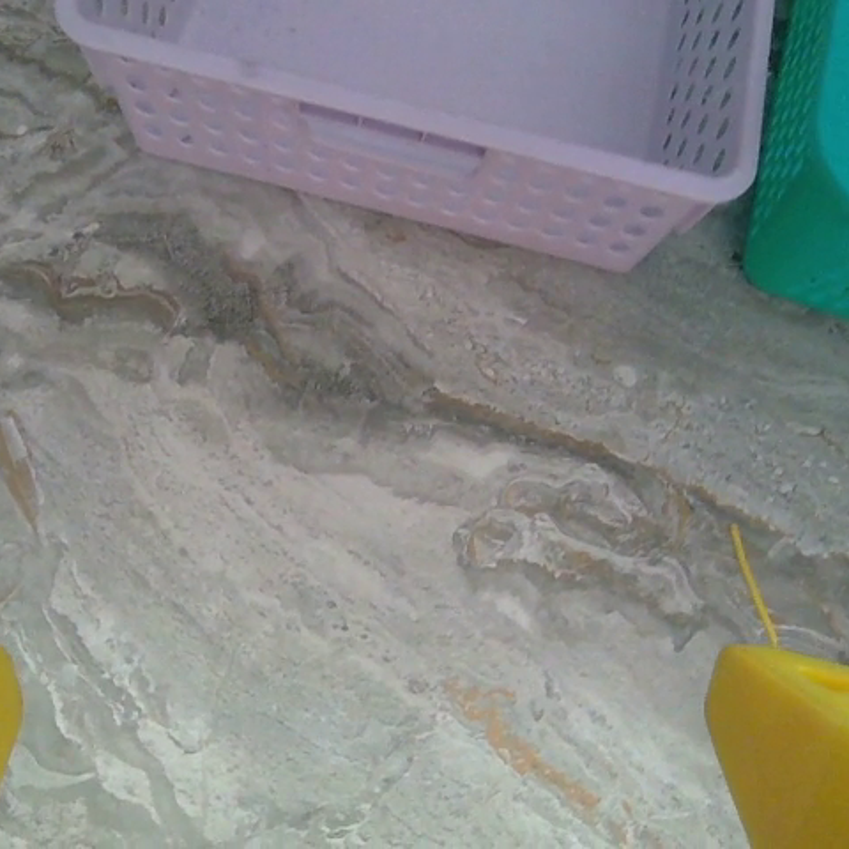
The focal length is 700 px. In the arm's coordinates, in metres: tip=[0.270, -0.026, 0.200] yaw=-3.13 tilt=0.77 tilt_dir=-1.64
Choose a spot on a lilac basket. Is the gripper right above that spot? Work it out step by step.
Lilac basket: at (450, 167)
Going straight down, the gripper lands at: (325, 665)
Error right in the image ≈ 0.044 m
Error up in the image ≈ 0.183 m
Image right, in the arm's axes = (cos(yaw), sin(yaw)) = (cos(-3.13), sin(-3.13)) = (-1.000, -0.012)
Image up, in the arm's axes = (-sin(yaw), cos(yaw)) = (0.012, -1.000)
Move = error right × image right + error up × image up = 0.044 × (-1.000, -0.012) + 0.183 × (0.012, -1.000) = (-0.042, -0.184) m
Goal = tip + move = (0.270, -0.026) + (-0.042, -0.184) = (0.228, -0.210) m
Length of the move = √((-0.042)² + (-0.184)²) = 0.189 m
Lined up (within 0.02 m)? 0.189 ≥ 0.02, so no
